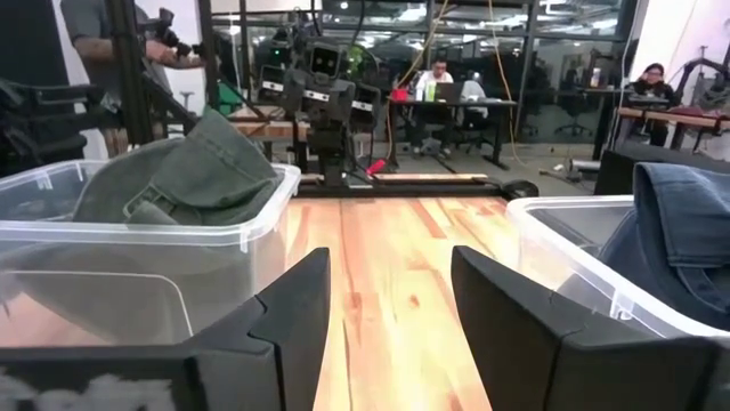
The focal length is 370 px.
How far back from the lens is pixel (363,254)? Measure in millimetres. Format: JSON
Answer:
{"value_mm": 537}
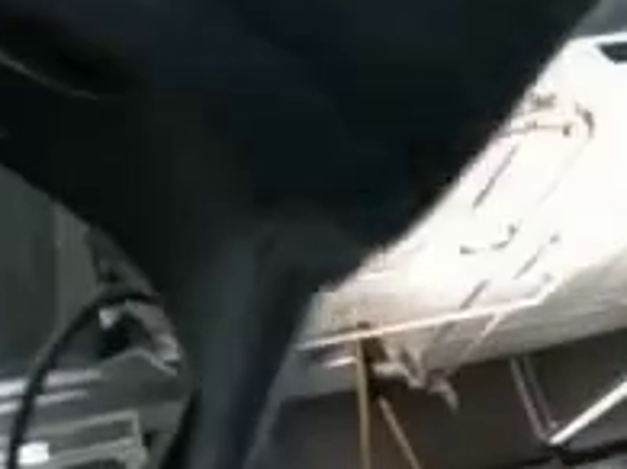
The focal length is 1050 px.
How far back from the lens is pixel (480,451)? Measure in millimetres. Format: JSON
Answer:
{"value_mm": 5060}
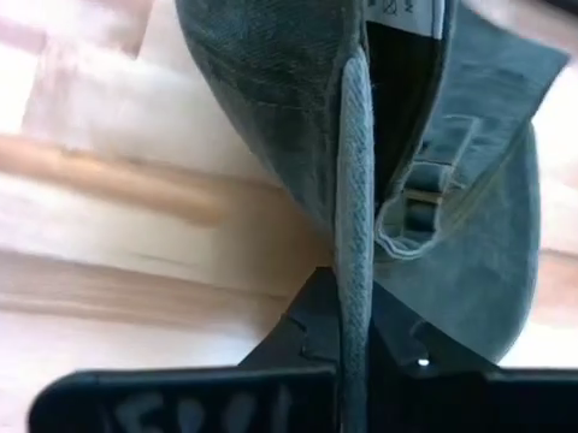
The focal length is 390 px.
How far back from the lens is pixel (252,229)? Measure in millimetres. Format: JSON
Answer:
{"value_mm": 179}
